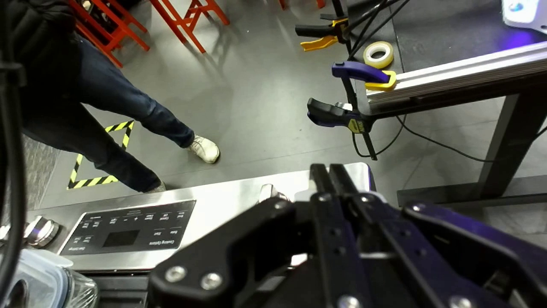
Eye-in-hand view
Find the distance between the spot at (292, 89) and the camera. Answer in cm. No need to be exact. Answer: It's roughly 185 cm from the lens.
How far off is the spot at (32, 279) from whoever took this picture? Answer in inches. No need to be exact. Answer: Around 15 in.
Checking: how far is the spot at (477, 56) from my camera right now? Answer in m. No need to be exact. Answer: I'd say 0.44 m.
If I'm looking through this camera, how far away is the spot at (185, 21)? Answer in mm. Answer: It's roughly 2235 mm from the lens.
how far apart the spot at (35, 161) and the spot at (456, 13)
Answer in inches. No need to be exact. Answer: Looks like 116 in.
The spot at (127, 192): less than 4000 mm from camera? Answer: yep
